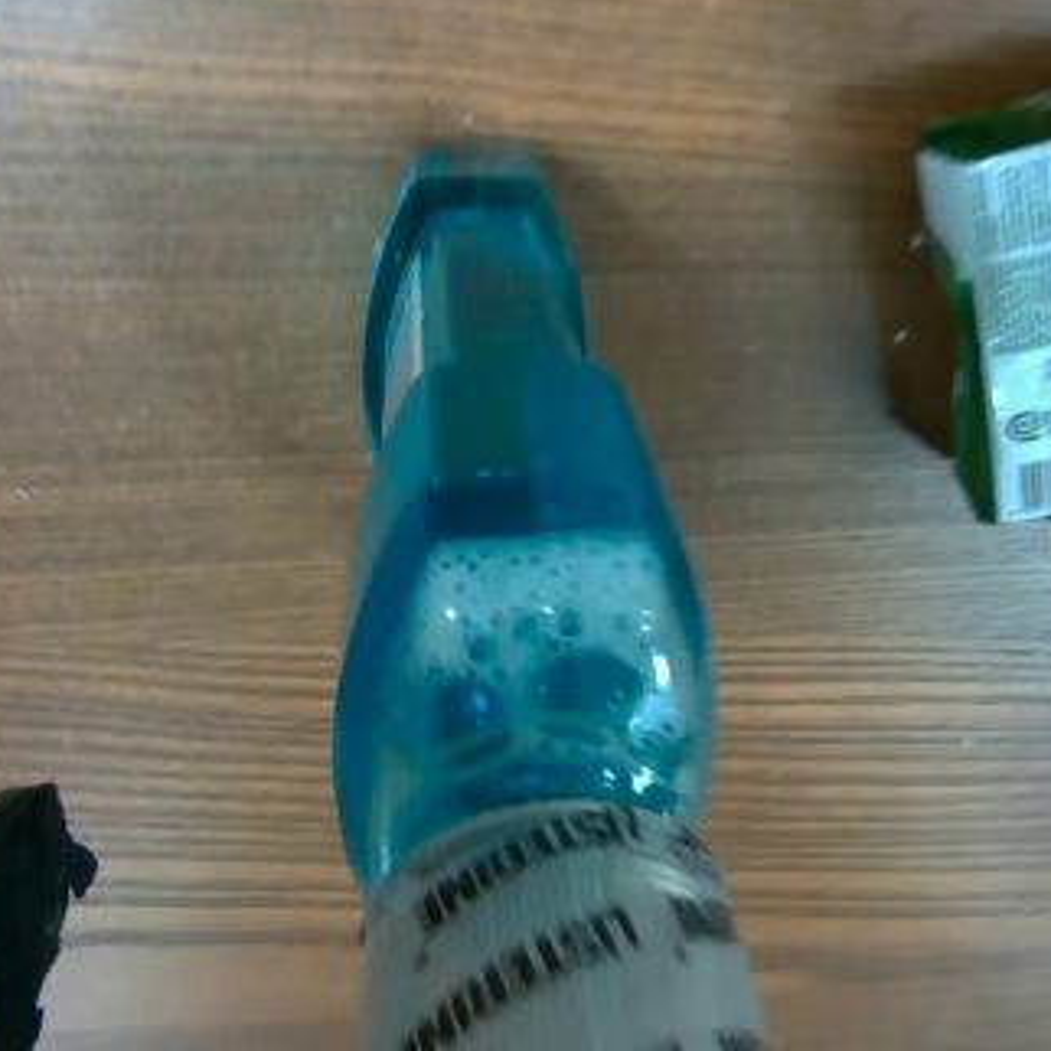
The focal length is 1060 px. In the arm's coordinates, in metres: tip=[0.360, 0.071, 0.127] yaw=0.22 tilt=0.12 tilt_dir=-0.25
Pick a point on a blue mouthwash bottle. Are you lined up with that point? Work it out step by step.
Blue mouthwash bottle: pixel (527, 677)
Spot straight below the gripper: (505, 297)
Offset right in the picture ≈ -0.003 m
Offset up in the picture ≈ 0.017 m (measured in the arm's xy plane; from this camera angle, the point appears below the landing spot)
Picture right, in the arm's axes = (cos(yaw), sin(yaw)) = (cos(0.22), sin(0.22)) = (0.976, 0.218)
Picture up, in the arm's axes = (-sin(yaw), cos(yaw)) = (-0.218, 0.976)
Move = offset right × picture right + offset up × picture up = -0.003 × (0.976, 0.218) + 0.017 × (-0.218, 0.976) = (-0.007, 0.016) m
New position = tip + move = (0.360, 0.071) + (-0.007, 0.016) = (0.353, 0.087) m
Distance to move = √((-0.007)² + 0.016²) = 0.017 m
Lined up (within 0.02 m)? 0.017 < 0.02, so yes
